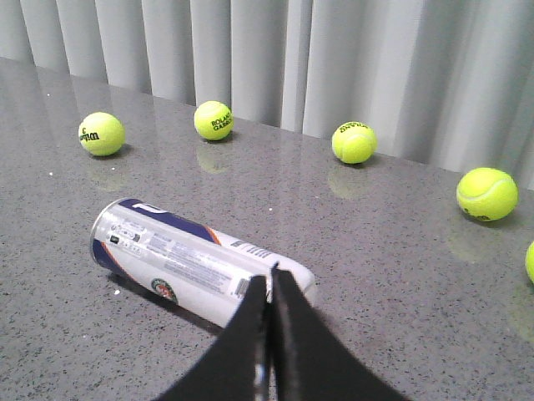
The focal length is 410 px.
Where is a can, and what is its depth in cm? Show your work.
Position in the image: (188, 262)
Edges: (186, 308), (216, 230)
Span in the image = sqrt((216 - 186)**2 + (308 - 230)**2) = 84 px
True span ~ 7.0 cm
Depth = focal length * true span / span in the image = 410 * 7.0 / 84 = 34.2 cm
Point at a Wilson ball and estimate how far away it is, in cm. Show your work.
Position in the image: (101, 131)
Edges: (86, 149), (116, 119)
Span in the image = sqrt((116 - 86)**2 + (149 - 119)**2) = 42 px
True span ~ 6.6 cm
Depth = focal length * true span / span in the image = 410 * 6.6 / 42 = 64.4 cm
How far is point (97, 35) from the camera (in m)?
0.99
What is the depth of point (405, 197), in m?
0.58
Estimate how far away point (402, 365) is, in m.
0.34
